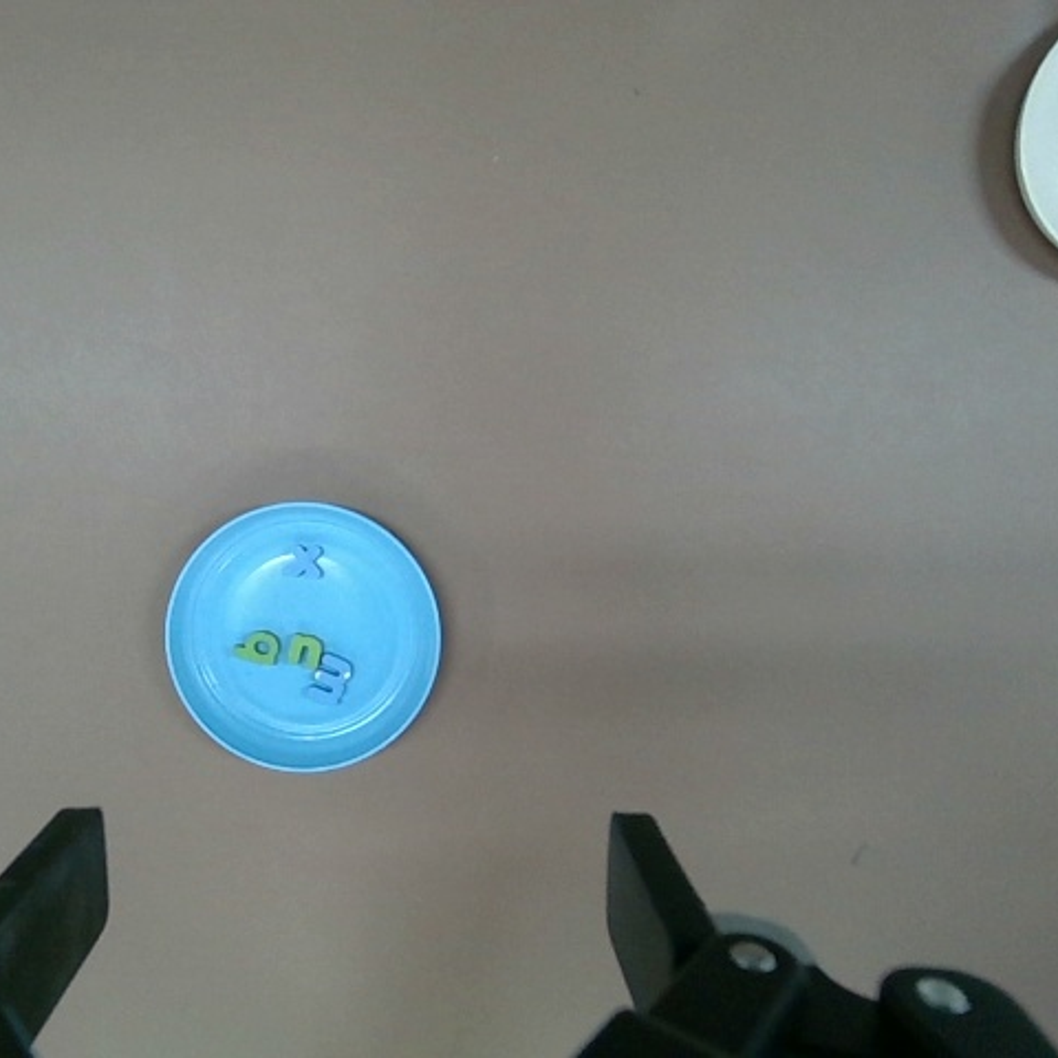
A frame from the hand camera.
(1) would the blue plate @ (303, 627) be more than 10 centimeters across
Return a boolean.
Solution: true
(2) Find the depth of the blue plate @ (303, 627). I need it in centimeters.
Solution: I'd estimate 63.8 centimeters.
